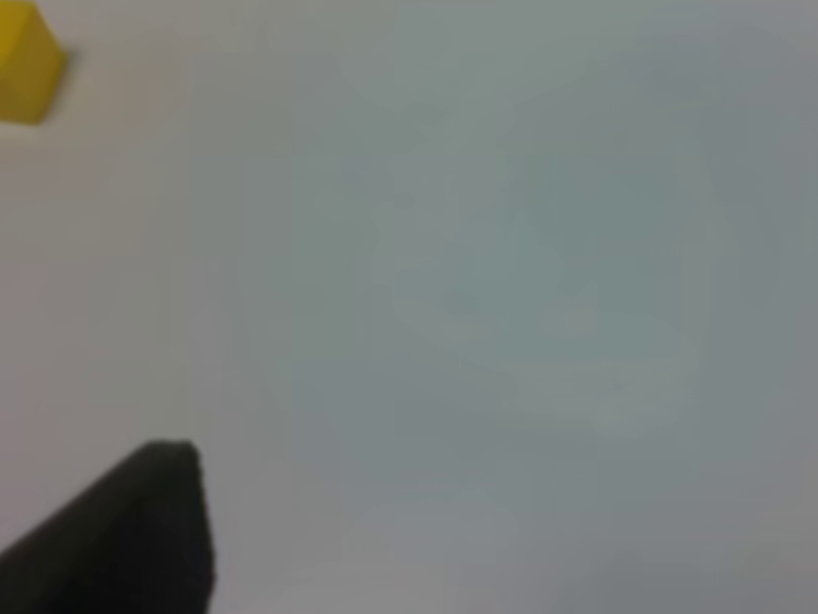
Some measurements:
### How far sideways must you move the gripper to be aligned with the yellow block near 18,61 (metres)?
0.192 m to the left

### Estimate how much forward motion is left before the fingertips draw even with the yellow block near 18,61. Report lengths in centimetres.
Approx. 30.8 cm

